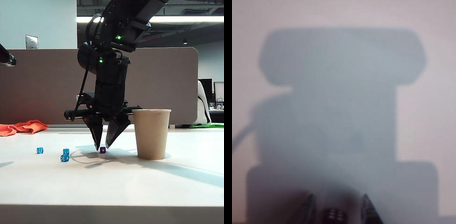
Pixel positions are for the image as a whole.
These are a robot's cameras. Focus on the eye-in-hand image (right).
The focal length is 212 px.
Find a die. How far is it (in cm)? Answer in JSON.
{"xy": [335, 215], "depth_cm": 10.1}
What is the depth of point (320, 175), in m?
0.11
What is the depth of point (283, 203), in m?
0.11
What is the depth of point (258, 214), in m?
0.11
